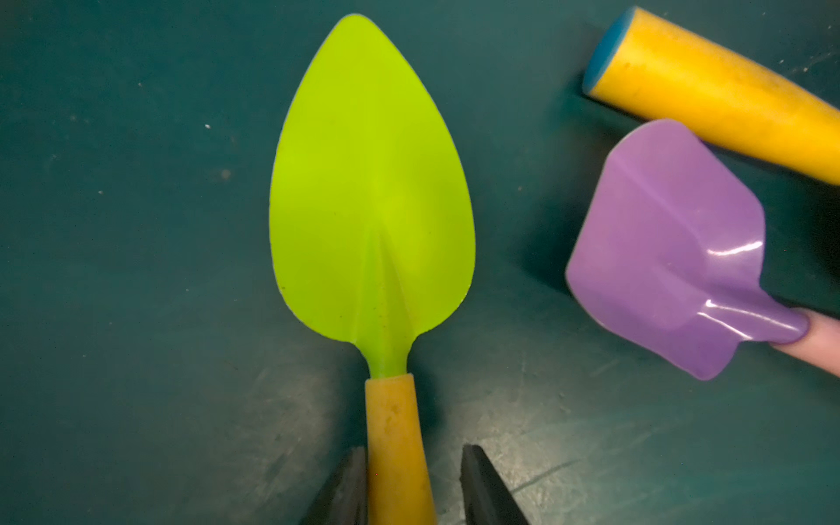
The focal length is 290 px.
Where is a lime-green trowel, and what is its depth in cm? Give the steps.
Pixel: (372, 212)
Endpoints: (274, 269), (473, 269)
Apparent span = 473 - 274 = 199 px
Physical span ≈ 6.8 cm
Distance from the camera = focal length × physical span / apparent span = 290 × 6.8 / 199 = 9.9 cm
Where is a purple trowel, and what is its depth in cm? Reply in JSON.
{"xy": [663, 270], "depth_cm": 11.0}
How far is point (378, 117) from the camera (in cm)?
9.4
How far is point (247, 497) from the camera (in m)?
0.105
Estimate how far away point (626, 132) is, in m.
0.121
